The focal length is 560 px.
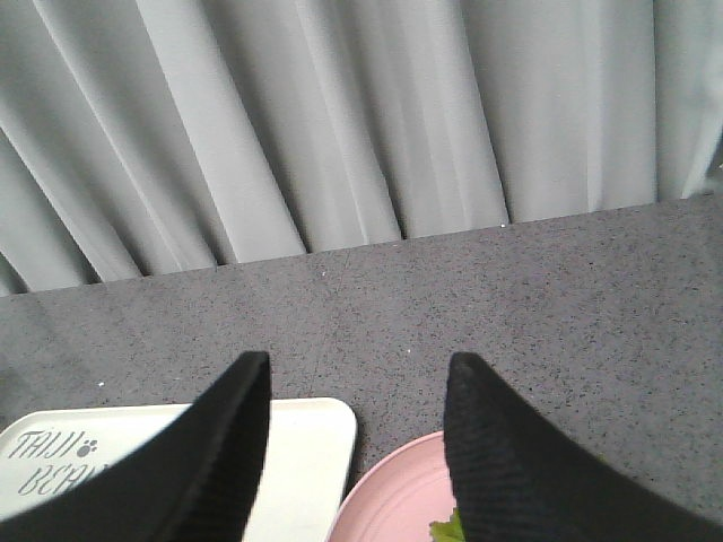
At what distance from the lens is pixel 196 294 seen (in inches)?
27.51

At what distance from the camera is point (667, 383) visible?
41.1 cm

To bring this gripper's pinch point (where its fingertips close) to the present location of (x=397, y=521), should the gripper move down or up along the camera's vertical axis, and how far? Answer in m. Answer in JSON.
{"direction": "down", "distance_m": 0.150}

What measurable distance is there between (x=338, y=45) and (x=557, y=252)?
0.302m

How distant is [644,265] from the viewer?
51.8 centimetres

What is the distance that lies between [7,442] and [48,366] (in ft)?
0.378

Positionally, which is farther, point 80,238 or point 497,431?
point 80,238

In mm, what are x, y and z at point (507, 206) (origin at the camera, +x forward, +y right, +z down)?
(640, 166, -53)

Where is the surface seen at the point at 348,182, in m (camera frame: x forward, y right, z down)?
(0.638, -0.016, -0.080)

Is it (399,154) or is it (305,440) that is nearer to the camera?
(305,440)

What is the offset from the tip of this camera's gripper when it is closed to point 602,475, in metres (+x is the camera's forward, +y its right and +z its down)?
(-0.045, 0.032, 0.000)

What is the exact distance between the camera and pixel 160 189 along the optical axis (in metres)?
0.679

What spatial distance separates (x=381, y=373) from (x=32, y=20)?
1.710ft

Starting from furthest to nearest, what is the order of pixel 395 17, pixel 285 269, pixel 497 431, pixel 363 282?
pixel 285 269
pixel 363 282
pixel 395 17
pixel 497 431

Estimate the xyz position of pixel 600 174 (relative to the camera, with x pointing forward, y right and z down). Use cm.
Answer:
(58.9, 24.8, -8.2)

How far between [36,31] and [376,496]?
585 mm

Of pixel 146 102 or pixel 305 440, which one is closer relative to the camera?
pixel 305 440

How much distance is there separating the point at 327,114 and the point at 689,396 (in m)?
0.424

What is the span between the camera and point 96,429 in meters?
0.539

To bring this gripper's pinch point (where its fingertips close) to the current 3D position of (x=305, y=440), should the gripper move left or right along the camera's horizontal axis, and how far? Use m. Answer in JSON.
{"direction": "left", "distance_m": 0.046}

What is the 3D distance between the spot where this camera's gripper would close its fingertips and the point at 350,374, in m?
0.398

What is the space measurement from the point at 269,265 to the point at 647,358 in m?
0.438

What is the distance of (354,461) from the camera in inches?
17.06

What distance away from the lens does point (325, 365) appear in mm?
529

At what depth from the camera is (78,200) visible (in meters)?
0.714

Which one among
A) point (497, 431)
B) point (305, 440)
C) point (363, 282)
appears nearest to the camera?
point (497, 431)

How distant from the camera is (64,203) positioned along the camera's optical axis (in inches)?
28.01
